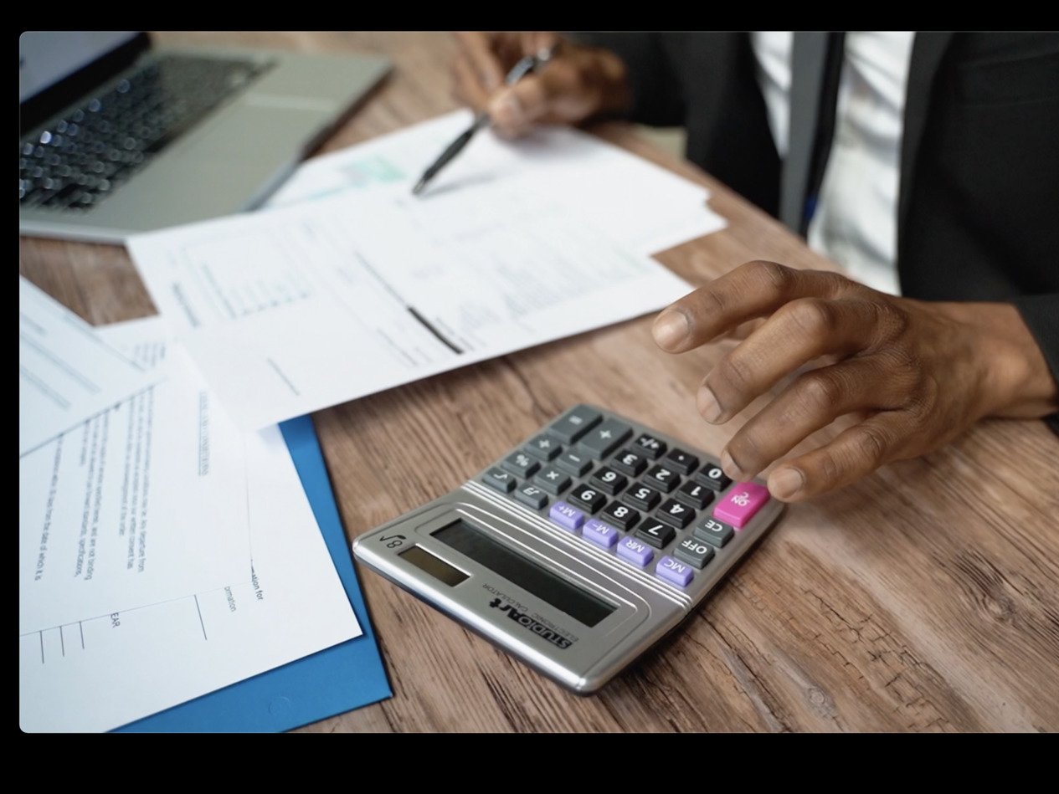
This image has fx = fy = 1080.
- How do the white paper document @ (385, 291) and the laptop computer @ (167, 127) compare, which is closer to the camera?
- the white paper document
- What's the camera's distance to the laptop keyboard @ (122, 130)? Measure in millimetres.
- about 746 millimeters
- Find the distance between the white paper document @ (385, 291) and the laptop keyboard @ (122, 130). Measure in millimetres.
- about 305 millimeters
- Out of pixel (979, 145) and pixel (650, 632), which is closer in?
- pixel (650, 632)
- Say the depth of pixel (84, 192). Measure in millimetres.
- about 683 millimeters
- Using depth, how far is pixel (979, 145) from the laptop computer @ (167, 127)? Measure in millimetres.
- about 550 millimeters
